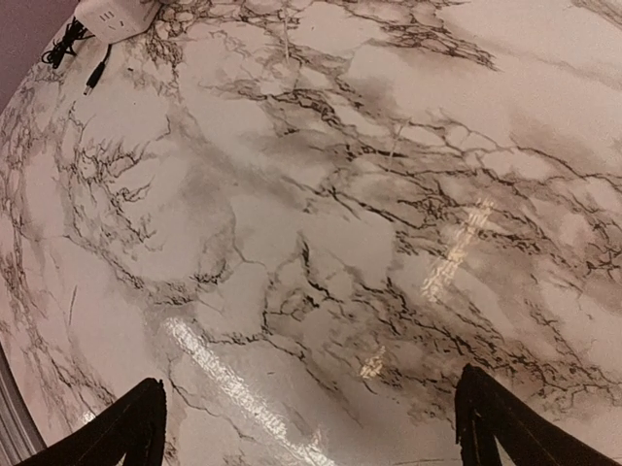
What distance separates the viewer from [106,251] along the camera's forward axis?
0.613 feet

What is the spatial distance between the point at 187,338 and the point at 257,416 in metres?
0.052

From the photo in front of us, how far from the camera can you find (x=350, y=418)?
12.4 cm

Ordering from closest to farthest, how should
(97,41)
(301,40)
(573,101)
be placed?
(573,101) < (301,40) < (97,41)

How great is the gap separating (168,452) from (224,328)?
0.081 metres

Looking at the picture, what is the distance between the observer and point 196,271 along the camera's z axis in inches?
6.39

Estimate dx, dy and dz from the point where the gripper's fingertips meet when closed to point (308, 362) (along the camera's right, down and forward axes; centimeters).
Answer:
(0.1, 0.4, 4.1)

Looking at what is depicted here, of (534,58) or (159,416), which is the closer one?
(159,416)

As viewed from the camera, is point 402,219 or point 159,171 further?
point 159,171

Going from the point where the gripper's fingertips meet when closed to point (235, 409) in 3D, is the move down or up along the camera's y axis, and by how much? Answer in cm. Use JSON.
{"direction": "down", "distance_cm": 3.1}

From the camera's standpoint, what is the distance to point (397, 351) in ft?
0.412

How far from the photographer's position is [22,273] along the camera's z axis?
0.719ft

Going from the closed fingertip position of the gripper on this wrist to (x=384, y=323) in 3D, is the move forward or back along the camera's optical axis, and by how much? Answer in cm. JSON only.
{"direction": "forward", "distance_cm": 3.6}

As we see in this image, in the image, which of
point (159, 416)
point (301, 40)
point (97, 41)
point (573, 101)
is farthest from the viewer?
point (97, 41)

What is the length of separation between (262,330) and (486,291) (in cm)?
9.7

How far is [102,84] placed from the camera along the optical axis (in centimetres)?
24.2

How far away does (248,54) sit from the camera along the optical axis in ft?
0.626

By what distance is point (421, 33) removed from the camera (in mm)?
158

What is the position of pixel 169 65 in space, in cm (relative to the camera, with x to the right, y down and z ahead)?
(-9.8, -12.2, 21.4)

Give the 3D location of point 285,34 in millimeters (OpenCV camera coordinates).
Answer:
(-11, -123, 187)

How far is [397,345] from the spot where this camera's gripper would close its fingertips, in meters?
0.049

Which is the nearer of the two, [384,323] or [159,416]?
[159,416]

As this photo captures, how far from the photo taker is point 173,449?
0.466 feet

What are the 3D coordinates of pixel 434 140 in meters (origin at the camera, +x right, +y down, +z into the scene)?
(0.060, -0.041, 0.142)

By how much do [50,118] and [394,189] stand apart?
34.0cm

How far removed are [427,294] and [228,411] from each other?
10.4 centimetres

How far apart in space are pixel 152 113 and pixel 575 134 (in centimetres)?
25.2
